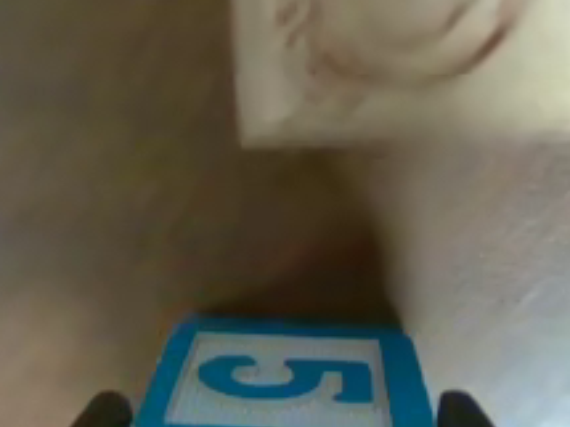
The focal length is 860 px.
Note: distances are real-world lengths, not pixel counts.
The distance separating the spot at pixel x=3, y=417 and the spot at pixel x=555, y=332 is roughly 0.074 m.
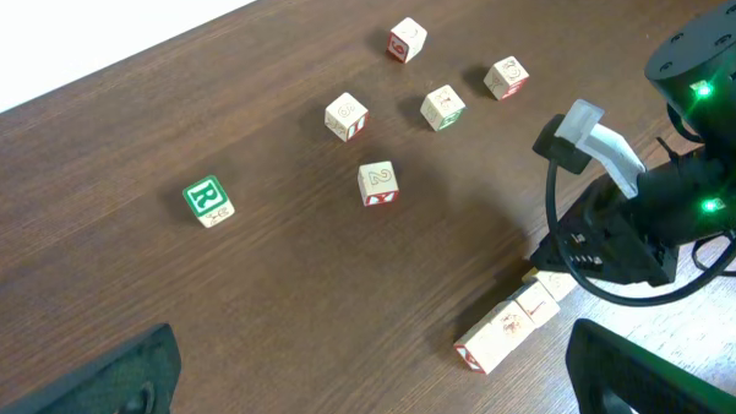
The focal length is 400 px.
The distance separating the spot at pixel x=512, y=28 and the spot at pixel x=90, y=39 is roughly 0.469 m.
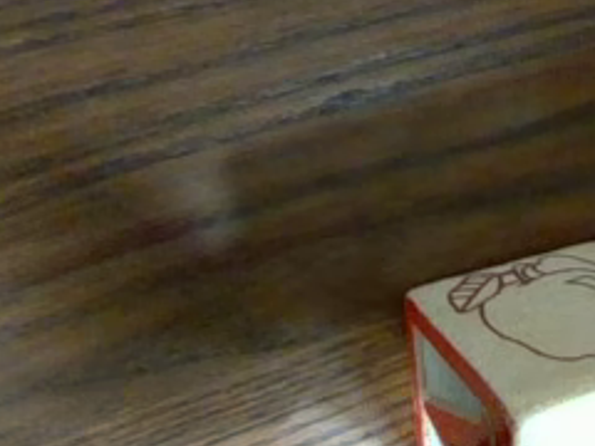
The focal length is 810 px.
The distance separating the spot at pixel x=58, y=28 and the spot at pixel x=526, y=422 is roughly 0.061 m.
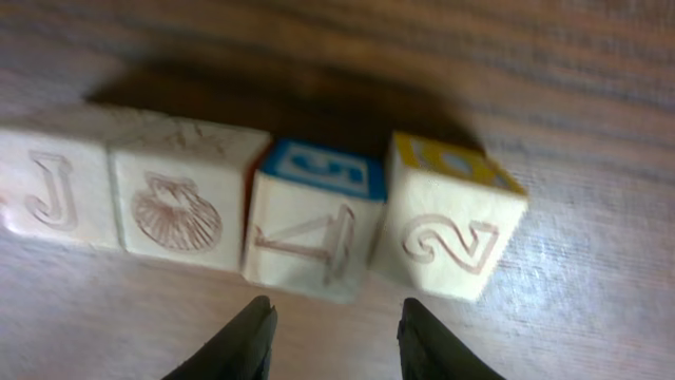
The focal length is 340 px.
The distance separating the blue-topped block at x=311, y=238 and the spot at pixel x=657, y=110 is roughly 0.100 m.
